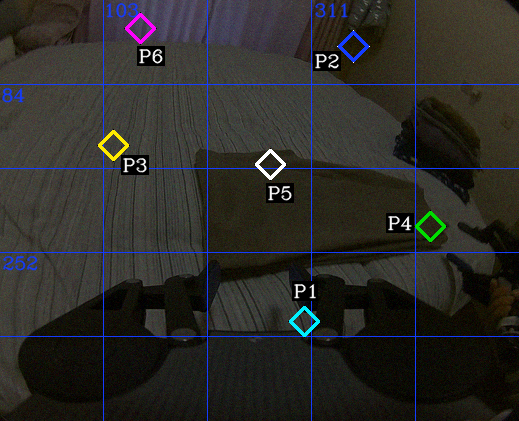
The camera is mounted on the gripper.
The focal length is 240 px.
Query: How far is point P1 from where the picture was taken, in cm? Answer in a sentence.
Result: In camera coordinates, point P1 has a depth of 19.8 centimetres.
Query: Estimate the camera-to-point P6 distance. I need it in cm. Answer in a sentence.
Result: The distance between the lens and point P6 is 125.1 centimetres.
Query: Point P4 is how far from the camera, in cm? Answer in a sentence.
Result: From the lens, point P4 is about 35.3 centimetres away.
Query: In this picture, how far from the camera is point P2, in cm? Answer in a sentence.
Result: Along the camera's viewing axis, point P2 is 177.9 centimetres out.
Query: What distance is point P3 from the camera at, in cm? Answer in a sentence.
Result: Relative to the camera, point P3 sits at a depth of 32.9 centimetres.
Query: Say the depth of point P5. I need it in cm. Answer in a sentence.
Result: The camera sees point P5 at a depth of 36.3 centimetres.
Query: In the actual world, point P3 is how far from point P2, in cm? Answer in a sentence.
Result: A straight line from point P3 to point P2 would be 231.9 centimetres long.
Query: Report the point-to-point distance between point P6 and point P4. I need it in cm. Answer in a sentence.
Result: The segment joining point P6 and point P4 has a length of 196.3 centimetres.
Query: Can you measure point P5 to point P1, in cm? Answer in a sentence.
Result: The actual distance between point P5 and point P1 is close to 23.4 centimetres.
